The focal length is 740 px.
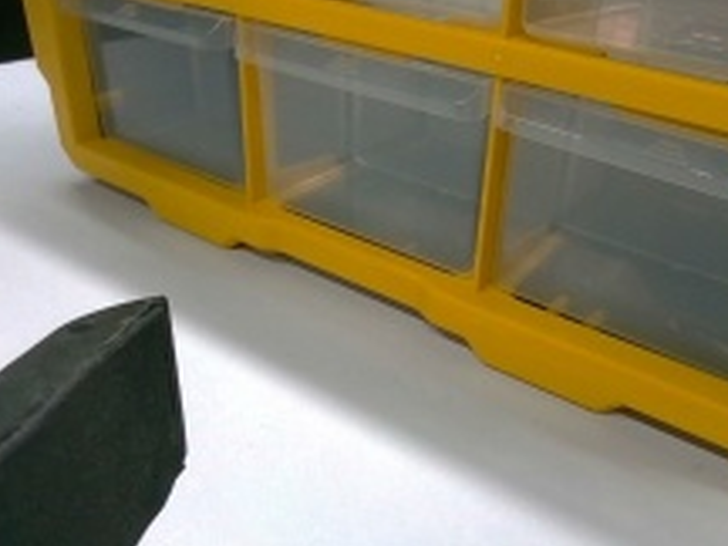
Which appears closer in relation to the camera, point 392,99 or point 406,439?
point 406,439

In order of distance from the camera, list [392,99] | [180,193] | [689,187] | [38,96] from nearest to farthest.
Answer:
[689,187], [392,99], [180,193], [38,96]

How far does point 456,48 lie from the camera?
0.241m

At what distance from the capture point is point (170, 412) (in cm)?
9.3

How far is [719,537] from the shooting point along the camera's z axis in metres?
0.202

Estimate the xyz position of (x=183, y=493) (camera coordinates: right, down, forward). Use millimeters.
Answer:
(-52, 65, 223)

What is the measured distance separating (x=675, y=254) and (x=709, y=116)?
0.163 ft

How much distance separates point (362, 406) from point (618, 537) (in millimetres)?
96

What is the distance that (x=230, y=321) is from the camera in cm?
30.1

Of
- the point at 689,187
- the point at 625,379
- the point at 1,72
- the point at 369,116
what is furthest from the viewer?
the point at 1,72

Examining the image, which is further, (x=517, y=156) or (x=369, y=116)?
(x=369, y=116)

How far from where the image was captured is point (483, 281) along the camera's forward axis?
274mm

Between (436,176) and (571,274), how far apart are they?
6.4cm

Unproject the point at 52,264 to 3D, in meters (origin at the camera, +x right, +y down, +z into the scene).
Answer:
(-0.135, -0.004, 0.341)

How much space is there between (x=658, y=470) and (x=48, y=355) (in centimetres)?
20.0

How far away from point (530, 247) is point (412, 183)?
0.056m

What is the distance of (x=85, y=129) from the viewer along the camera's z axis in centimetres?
40.2

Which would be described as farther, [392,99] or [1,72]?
[1,72]

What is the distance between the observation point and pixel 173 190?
36.1 centimetres

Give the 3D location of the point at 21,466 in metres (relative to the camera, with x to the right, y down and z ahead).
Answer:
(-0.029, 0.017, 0.067)

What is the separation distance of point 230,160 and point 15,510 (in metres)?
0.295

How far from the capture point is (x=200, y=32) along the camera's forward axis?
0.313 m

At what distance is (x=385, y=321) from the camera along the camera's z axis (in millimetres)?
300
